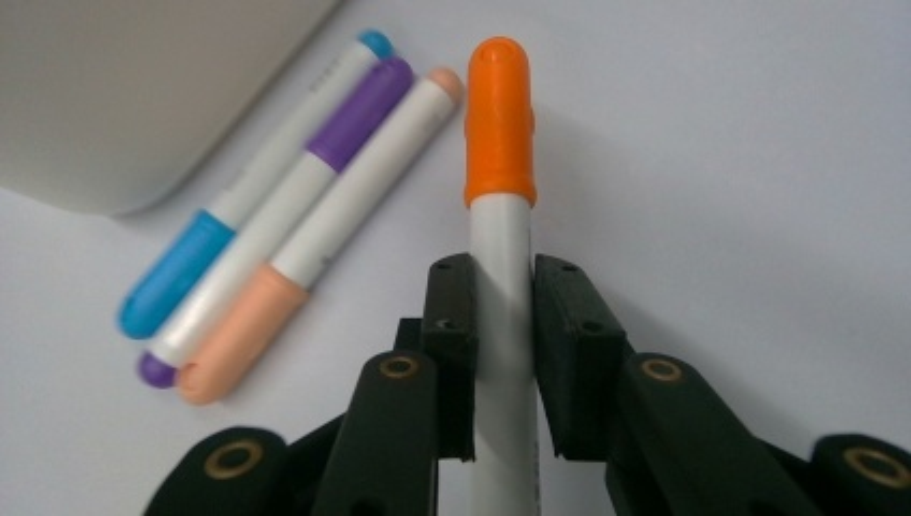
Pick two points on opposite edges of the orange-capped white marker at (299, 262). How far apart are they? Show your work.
Actual span ≈ 13.5 cm
Opposite edges: (187, 400), (454, 74)
Span in the image = √((454 - 187)² + (400 - 74)²) = 421 px
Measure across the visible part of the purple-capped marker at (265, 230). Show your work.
Actual span ≈ 13.5 cm
Opposite edges: (146, 381), (402, 60)
Span in the image = √((402 - 146)² + (381 - 60)²) = 411 px
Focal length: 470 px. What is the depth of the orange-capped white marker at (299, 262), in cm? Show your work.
Distance = focal length · actual span / span in the image = 470 · 13.5 / 421 = 15.1 cm
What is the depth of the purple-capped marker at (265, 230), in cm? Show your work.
Distance = focal length · actual span / span in the image = 470 · 13.5 / 411 = 15.4 cm
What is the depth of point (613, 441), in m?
0.069
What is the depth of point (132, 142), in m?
0.149
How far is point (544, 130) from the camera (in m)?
0.162
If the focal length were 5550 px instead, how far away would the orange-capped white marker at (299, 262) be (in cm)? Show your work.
Distance = focal length · actual span / span in the image = 5550 · 13.5 / 421 = 178.0 cm
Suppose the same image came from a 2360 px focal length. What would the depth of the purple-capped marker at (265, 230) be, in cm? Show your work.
Distance = focal length · actual span / span in the image = 2360 · 13.5 / 411 = 77.5 cm
